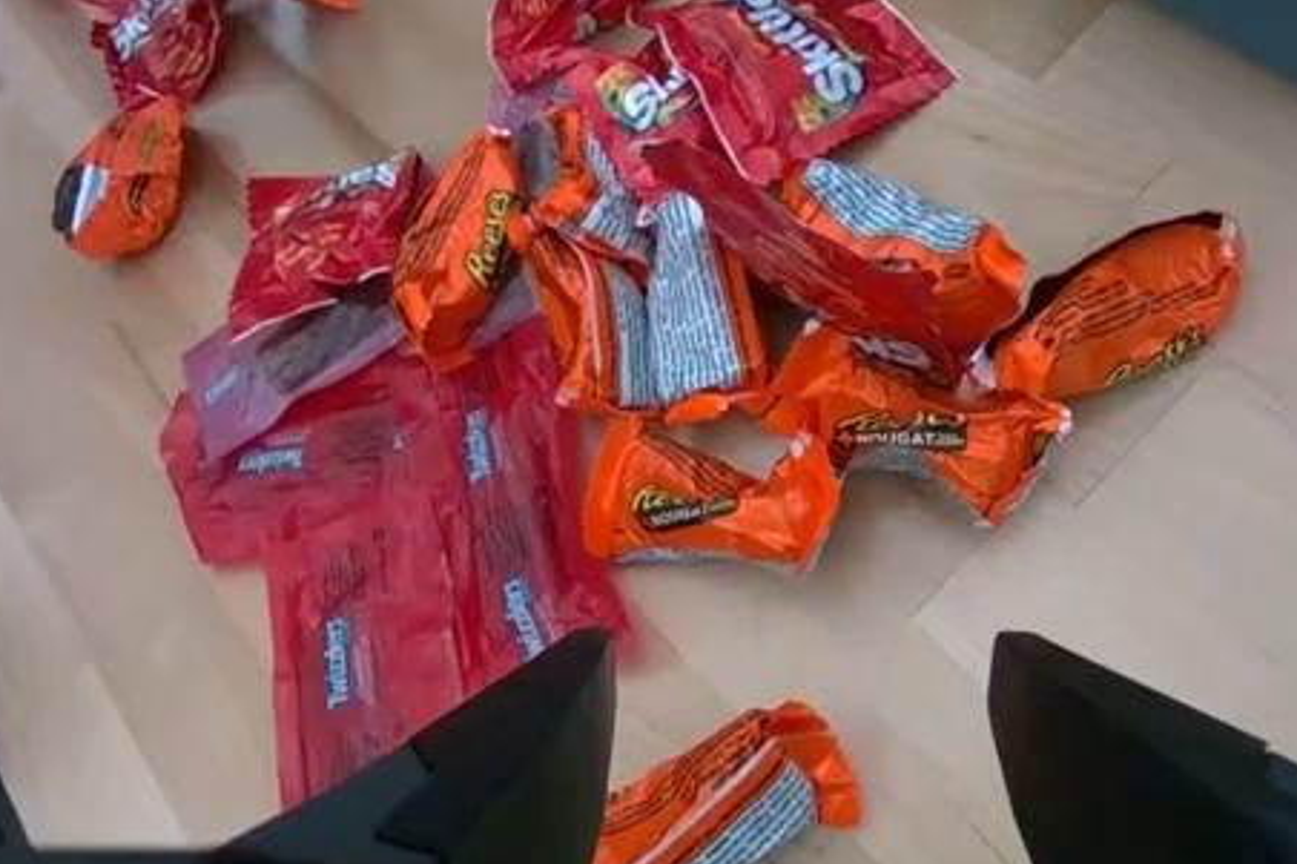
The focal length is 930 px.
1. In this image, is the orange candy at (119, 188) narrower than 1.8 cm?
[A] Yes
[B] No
B
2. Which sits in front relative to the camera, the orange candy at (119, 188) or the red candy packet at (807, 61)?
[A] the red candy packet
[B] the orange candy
A
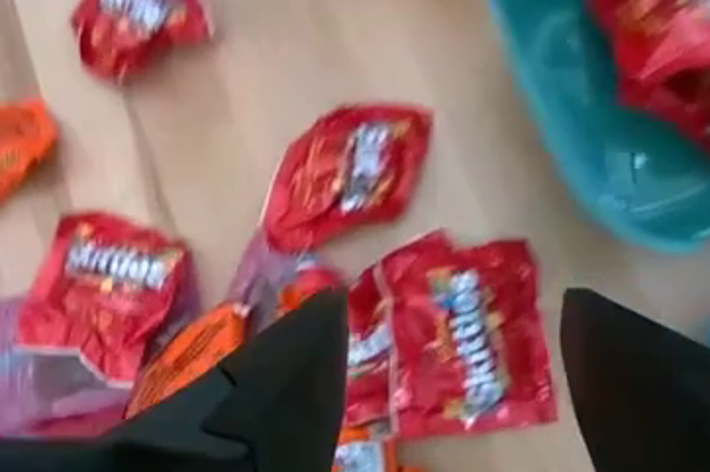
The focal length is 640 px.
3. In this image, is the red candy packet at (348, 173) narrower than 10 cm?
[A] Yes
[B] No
A
